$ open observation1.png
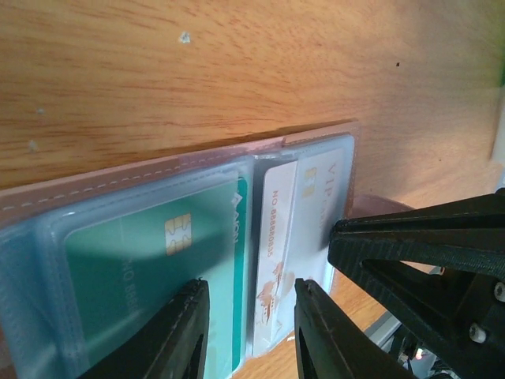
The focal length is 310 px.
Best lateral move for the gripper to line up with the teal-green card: left.
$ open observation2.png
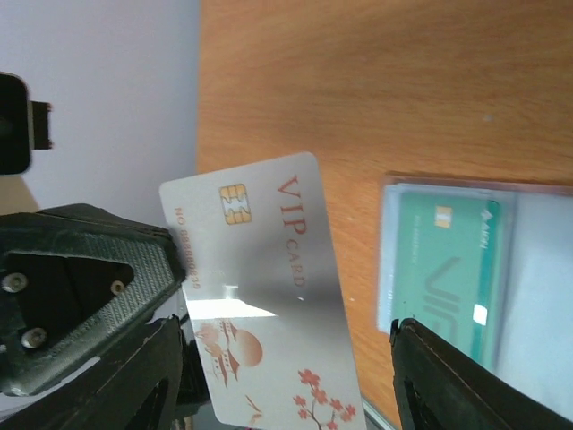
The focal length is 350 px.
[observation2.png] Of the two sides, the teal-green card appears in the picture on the right.
